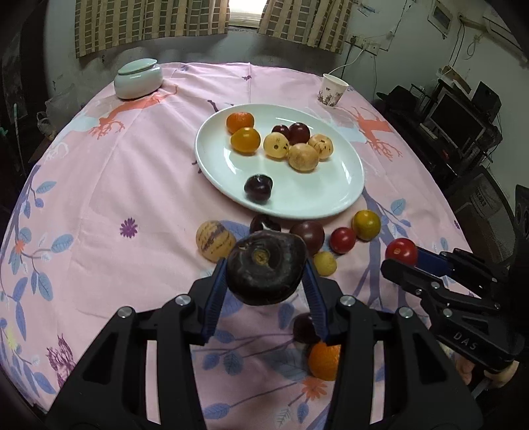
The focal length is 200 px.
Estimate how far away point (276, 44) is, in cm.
85.2
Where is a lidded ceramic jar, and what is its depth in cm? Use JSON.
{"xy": [138, 78], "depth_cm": 34.0}
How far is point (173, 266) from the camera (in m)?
0.187
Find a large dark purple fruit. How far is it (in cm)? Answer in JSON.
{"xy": [265, 267], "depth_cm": 10.4}
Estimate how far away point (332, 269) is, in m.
0.201
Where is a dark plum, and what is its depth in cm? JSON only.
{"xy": [304, 327], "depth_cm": 15.8}
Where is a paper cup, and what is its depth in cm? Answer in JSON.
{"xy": [333, 90], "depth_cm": 42.7}
